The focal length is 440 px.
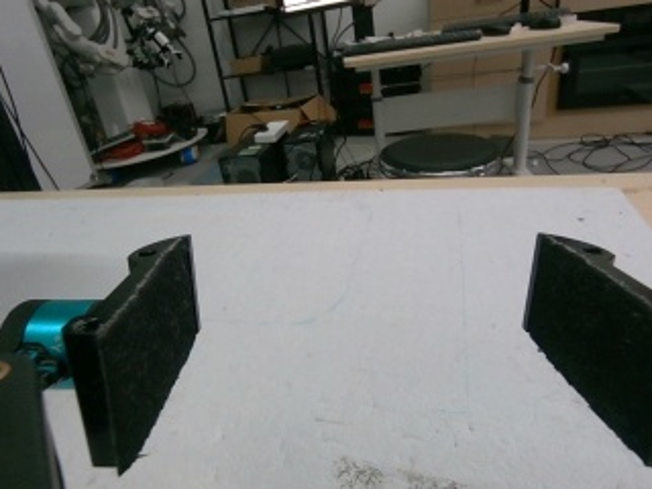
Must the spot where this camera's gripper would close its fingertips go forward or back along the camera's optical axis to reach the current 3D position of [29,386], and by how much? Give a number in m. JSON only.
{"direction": "back", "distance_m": 0.059}

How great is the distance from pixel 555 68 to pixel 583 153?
463 millimetres

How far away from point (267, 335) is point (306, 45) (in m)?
3.066

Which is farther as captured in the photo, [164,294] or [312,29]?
[312,29]

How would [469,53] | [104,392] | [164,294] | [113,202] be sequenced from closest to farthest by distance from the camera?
[104,392] < [164,294] < [113,202] < [469,53]

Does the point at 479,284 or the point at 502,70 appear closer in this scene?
the point at 479,284

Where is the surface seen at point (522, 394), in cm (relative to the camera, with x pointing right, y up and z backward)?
(8.7, -6.7, -19.8)

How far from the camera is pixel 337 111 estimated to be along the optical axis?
282.5 centimetres

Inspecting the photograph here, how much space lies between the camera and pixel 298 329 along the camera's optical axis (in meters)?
0.258

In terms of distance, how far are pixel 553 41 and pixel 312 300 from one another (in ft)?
4.903

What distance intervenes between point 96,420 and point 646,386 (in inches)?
3.53

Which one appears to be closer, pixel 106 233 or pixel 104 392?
pixel 104 392

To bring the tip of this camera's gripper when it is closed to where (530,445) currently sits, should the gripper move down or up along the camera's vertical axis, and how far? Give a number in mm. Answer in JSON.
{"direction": "down", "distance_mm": 71}

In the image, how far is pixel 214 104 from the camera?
3.464 meters

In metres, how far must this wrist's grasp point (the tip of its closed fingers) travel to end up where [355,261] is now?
0.205

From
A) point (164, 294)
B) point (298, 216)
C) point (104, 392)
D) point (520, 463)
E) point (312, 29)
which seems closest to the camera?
point (104, 392)

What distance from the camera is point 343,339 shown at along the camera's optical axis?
0.805 feet

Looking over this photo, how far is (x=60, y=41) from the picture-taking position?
7.832ft

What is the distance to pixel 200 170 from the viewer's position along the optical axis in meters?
2.700

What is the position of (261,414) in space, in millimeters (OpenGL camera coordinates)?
(-30, -80, -207)

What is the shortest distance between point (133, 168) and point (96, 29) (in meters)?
0.846

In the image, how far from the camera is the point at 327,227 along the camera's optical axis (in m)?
0.369

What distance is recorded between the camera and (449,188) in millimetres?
407

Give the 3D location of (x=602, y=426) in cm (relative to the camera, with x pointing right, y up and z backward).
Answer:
(11.2, -7.4, -18.0)

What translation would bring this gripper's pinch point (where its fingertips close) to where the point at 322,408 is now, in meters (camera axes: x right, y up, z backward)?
(-0.008, -0.068, -0.093)

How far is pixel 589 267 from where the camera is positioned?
8.7cm

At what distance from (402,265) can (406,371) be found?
9.7 cm
